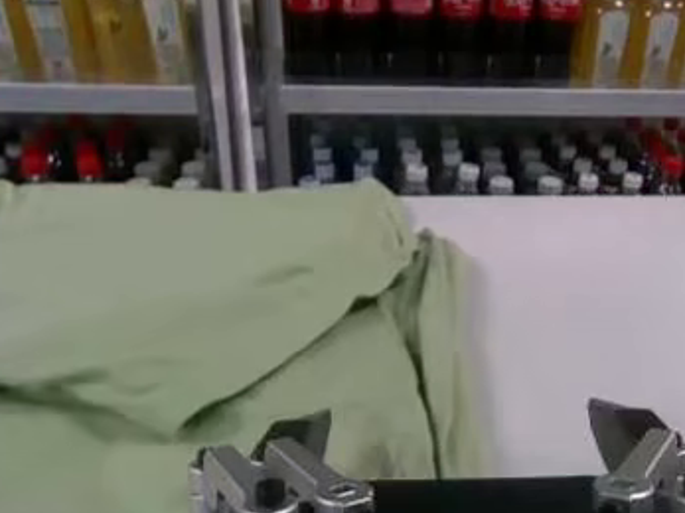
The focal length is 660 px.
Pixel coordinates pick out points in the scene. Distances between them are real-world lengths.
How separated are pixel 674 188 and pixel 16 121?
112.6 cm

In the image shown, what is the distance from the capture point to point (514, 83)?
0.94 meters

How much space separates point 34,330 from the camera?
327 mm

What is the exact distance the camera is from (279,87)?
36.52 inches

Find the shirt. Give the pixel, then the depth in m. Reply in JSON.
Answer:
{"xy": [105, 344], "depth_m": 0.316}

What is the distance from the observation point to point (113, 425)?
0.27 meters

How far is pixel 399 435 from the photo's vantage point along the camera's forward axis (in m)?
0.26

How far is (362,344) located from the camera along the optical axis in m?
0.31

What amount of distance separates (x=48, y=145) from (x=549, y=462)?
1.07 m

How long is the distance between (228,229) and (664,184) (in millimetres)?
827

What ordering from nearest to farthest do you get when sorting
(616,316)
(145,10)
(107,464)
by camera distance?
(107,464), (616,316), (145,10)

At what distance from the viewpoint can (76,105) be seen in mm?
963

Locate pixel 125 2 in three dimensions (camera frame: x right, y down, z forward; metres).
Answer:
(-0.279, -0.333, 0.927)

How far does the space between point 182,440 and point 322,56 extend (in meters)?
0.77

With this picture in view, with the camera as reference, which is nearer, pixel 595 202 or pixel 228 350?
pixel 228 350

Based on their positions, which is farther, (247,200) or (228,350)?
(247,200)

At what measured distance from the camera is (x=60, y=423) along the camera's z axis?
274mm

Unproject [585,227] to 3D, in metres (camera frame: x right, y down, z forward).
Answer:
(0.158, -0.019, 0.408)
